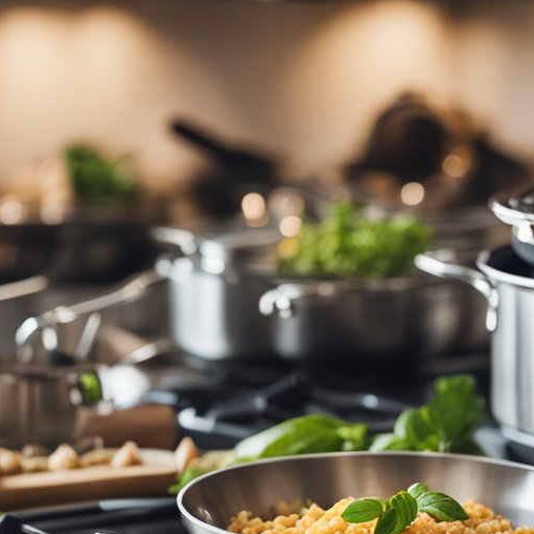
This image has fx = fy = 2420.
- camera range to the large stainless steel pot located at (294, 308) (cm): 201
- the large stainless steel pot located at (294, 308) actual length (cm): 39
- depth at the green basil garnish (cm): 137
